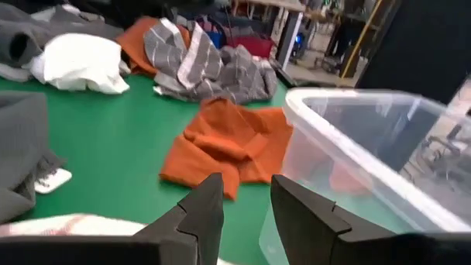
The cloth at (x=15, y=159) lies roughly 0.231 m from the fingertips.
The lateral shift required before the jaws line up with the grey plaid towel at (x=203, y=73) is 0.055 m to the left.
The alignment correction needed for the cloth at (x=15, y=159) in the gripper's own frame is 0.200 m to the left and 0.039 m down.
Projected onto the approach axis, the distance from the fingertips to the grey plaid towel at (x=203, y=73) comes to 0.425 m.
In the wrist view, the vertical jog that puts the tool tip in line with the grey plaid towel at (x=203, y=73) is 0.005 m up.
